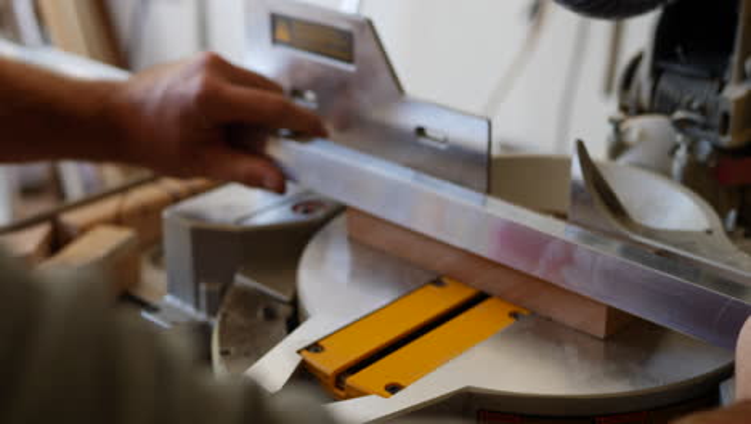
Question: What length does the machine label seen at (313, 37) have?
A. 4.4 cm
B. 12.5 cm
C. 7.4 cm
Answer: C. 7.4 cm

